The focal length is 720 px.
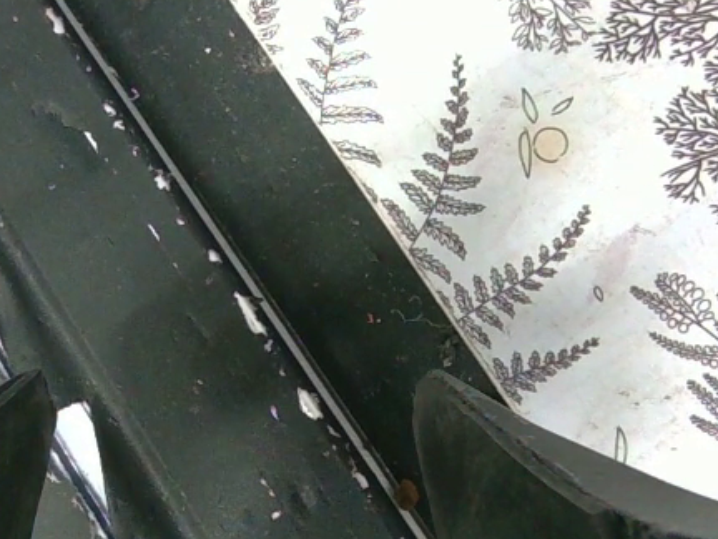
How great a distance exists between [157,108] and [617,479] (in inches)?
5.34

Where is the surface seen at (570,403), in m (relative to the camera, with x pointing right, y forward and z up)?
(0.044, 0.163, -0.029)

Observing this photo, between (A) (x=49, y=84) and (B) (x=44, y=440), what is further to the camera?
(A) (x=49, y=84)

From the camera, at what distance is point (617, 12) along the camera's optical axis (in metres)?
0.165

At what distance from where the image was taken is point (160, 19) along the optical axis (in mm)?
179

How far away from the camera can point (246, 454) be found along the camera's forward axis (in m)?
0.166

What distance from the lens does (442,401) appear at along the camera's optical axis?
13.2cm

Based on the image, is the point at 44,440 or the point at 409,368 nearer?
the point at 44,440

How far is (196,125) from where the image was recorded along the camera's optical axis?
0.177 metres

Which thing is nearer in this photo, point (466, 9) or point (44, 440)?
point (44, 440)

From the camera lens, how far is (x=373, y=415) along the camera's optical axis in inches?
6.67

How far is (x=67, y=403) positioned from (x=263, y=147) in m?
0.080

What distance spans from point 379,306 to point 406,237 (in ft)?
0.059

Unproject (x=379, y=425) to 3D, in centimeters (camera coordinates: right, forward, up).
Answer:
(0.4, 16.9, -3.6)

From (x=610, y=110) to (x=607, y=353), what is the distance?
0.169ft

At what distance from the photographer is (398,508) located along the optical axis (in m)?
0.166

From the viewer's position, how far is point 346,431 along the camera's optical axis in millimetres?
167

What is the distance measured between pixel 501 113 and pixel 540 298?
0.135 ft

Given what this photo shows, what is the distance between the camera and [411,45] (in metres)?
0.168

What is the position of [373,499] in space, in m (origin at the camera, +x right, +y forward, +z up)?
(0.003, 0.165, -0.052)

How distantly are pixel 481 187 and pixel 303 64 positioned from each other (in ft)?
0.161
